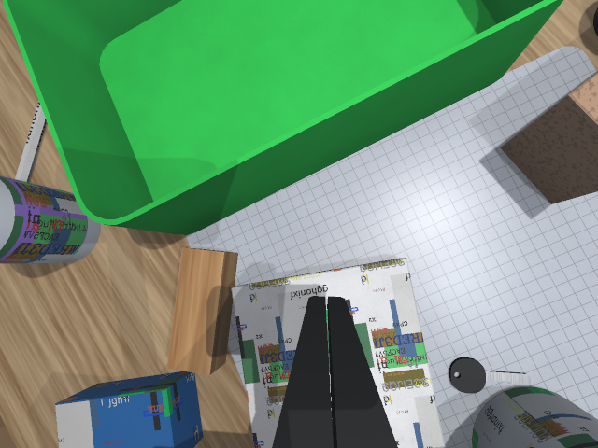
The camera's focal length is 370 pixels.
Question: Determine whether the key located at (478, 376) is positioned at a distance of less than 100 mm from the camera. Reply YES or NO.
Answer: NO

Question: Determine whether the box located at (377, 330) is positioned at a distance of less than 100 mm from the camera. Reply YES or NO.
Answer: NO

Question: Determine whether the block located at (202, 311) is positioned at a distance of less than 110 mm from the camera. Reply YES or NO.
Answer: NO

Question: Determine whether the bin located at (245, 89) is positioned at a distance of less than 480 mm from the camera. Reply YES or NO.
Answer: YES

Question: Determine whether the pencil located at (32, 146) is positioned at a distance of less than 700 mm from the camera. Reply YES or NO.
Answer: YES

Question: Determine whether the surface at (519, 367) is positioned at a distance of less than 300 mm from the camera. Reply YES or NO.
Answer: YES

